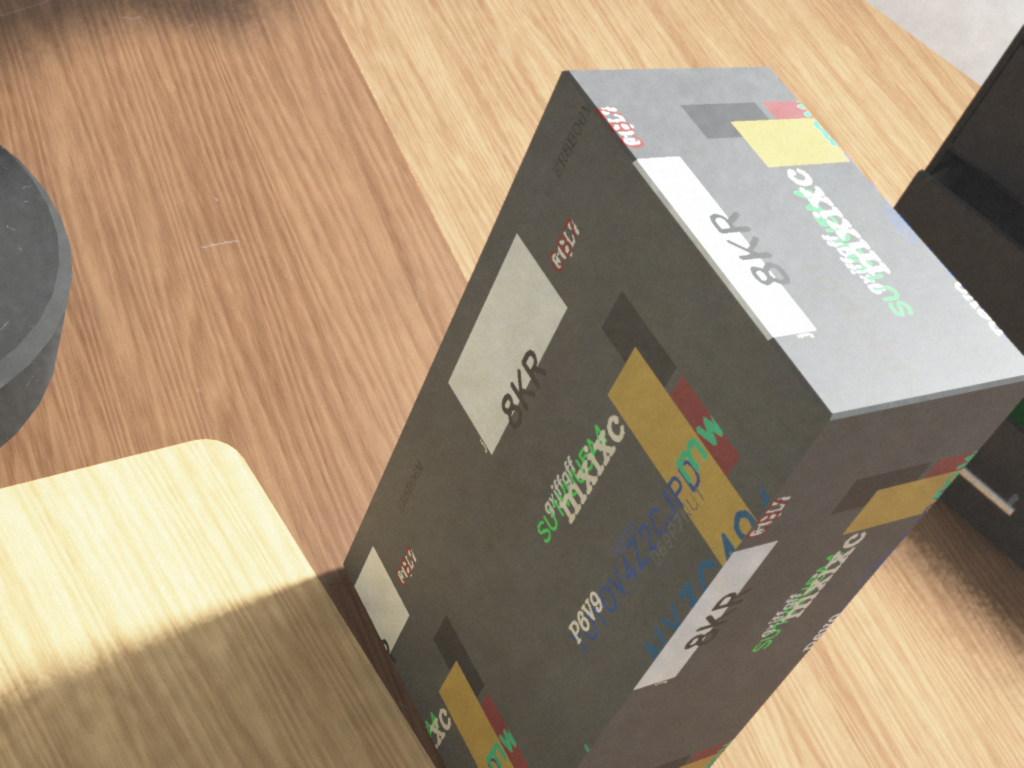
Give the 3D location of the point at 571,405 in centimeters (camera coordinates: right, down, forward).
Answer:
(1.2, 0.4, 31.2)

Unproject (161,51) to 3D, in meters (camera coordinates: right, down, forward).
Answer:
(-0.128, -0.121, 0.544)

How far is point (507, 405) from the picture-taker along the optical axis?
0.332m

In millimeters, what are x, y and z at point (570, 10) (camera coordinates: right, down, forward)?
(96, -615, 2457)

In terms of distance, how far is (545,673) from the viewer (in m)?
0.334

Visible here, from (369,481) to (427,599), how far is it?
70mm

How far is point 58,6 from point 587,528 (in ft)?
1.100

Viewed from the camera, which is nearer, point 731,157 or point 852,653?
point 731,157

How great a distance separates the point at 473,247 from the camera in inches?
76.21

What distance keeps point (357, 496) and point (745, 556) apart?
6.83 inches

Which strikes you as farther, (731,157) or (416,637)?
(416,637)

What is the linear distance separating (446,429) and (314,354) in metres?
0.120

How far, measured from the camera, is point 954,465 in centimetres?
29.7

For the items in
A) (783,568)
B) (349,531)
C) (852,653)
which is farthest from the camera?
(852,653)

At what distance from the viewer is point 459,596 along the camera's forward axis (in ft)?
1.182

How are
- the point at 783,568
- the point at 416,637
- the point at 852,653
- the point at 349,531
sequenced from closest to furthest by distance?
the point at 783,568, the point at 416,637, the point at 349,531, the point at 852,653

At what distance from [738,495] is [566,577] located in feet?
0.200

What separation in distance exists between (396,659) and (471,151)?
173.7 cm

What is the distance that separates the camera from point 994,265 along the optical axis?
1776 millimetres

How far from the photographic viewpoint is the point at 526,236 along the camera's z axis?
31.7cm

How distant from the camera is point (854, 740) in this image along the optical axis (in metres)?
1.582

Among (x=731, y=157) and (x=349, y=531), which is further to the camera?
(x=349, y=531)

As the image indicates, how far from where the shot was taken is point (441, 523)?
0.363 meters
